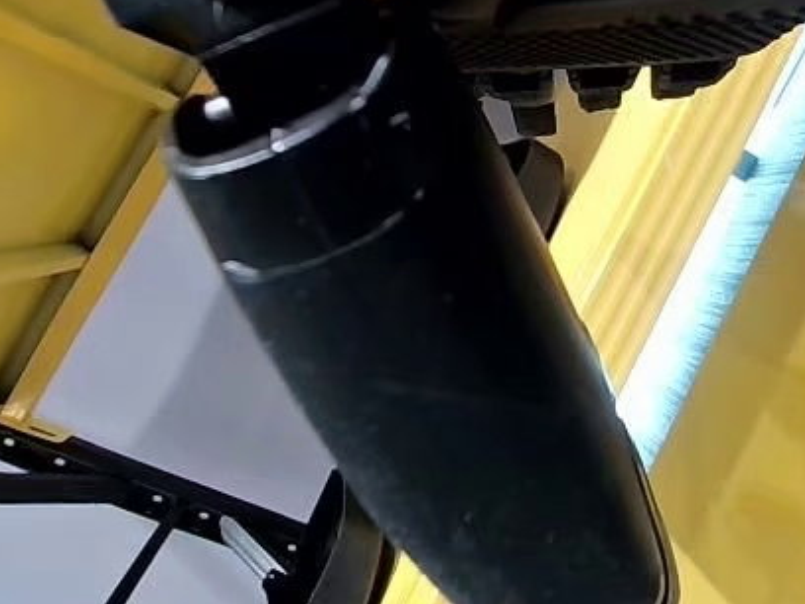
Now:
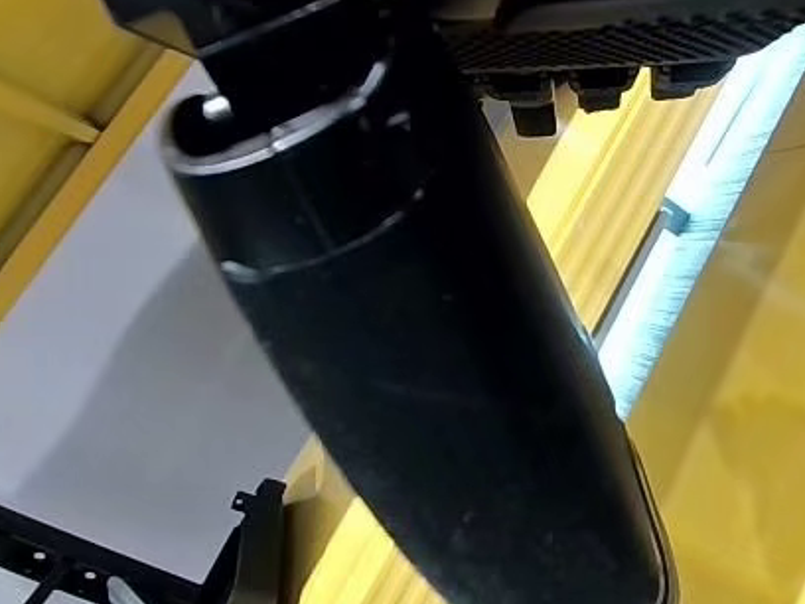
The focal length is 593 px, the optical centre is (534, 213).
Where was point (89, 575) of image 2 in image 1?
[203, 515]
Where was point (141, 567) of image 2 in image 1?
[250, 507]
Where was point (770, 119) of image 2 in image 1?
out of view
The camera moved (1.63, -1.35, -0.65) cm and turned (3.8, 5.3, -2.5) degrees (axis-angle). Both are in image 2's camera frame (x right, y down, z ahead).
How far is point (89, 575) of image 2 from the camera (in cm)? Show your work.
Same point in image 1: (203, 515)
Lens distortion: small
Corrected for the turn = (203, 515) rotated by (-3.8, -5.3, 2.5) degrees = (97, 569)
Shift in x = 97 − 89 = 8 px, too small to triangulate
Depth by eye ≈ 65.5 cm
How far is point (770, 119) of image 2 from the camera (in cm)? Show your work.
Same point in image 1: out of view, so can't triangulate
Depth by eye ≈ 96.6 cm
